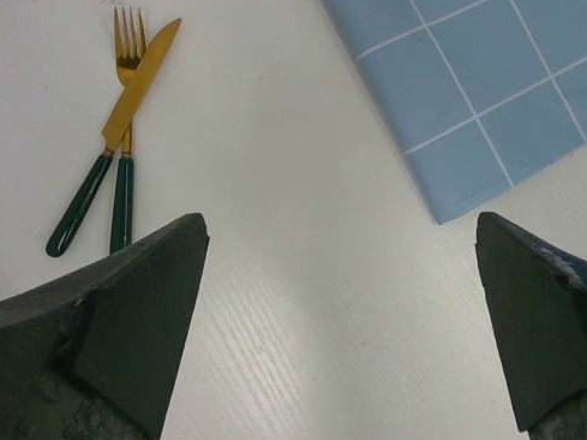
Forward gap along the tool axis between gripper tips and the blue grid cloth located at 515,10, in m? 0.264 m
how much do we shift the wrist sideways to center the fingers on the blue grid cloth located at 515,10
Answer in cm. 14.7 cm right
